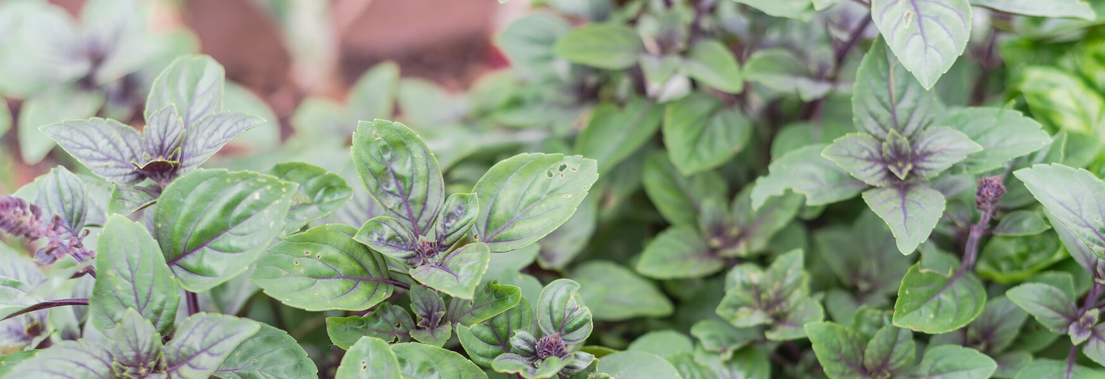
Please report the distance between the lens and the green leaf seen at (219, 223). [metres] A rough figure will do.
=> 0.28 metres
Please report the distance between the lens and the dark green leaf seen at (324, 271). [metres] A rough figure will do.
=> 0.28 metres
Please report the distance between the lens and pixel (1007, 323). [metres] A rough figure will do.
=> 0.35 metres
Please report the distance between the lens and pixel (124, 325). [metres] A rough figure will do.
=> 0.26 metres
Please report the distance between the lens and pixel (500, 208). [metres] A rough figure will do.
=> 0.31 metres
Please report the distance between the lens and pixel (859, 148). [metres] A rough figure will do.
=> 0.33 metres
